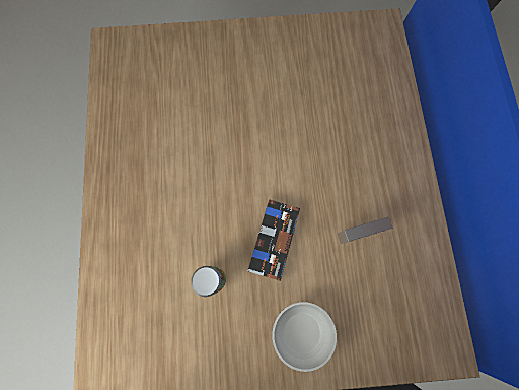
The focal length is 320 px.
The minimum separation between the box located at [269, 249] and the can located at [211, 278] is 5.8 centimeters.
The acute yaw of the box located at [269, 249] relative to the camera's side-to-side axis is 74°.
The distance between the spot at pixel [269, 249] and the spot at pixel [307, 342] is 24.3 centimeters.
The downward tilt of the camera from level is 77°.
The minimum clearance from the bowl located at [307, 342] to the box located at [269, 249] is 6.0 centimeters.
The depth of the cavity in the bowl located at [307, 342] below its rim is 4.1 centimeters.
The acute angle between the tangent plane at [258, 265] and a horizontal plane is 0°.
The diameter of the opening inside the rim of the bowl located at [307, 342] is 14.1 centimeters.
